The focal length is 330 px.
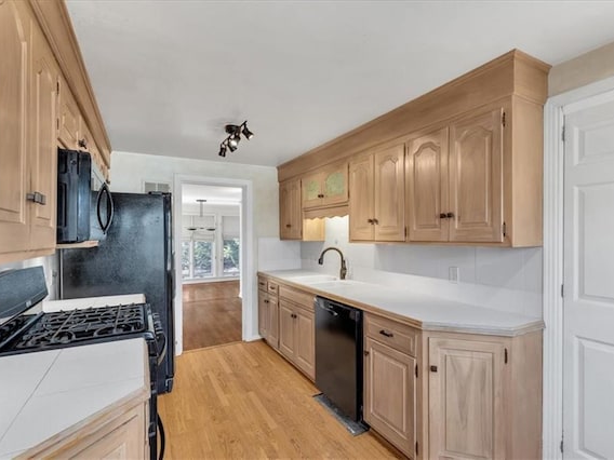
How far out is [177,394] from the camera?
2892mm

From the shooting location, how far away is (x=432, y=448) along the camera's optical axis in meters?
1.82

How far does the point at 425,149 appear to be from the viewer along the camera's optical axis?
215 centimetres

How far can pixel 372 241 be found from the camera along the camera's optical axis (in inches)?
105

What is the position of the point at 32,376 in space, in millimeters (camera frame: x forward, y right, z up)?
(1188, -962, -515)

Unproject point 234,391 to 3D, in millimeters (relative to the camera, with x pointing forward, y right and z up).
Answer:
(2935, -645, -1438)

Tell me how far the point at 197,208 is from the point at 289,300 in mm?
6587

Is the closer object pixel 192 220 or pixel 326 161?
pixel 326 161

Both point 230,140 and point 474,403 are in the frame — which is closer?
point 474,403

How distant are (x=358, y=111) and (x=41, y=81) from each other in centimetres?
182

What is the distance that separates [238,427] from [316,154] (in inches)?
100

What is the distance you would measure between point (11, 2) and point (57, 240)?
78 cm

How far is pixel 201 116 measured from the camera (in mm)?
2482

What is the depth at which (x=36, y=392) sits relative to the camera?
42.1 inches

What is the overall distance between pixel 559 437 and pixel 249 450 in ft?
6.03

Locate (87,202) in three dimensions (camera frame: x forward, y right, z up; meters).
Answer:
(1.38, -0.90, 0.11)

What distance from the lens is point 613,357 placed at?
1544 mm

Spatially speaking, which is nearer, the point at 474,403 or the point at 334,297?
the point at 474,403

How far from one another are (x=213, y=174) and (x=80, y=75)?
2271 millimetres

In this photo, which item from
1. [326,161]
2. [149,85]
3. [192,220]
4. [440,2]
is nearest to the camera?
[440,2]

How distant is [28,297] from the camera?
1.69m

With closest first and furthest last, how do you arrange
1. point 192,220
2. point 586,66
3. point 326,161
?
point 586,66 < point 326,161 < point 192,220

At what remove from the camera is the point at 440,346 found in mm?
1810
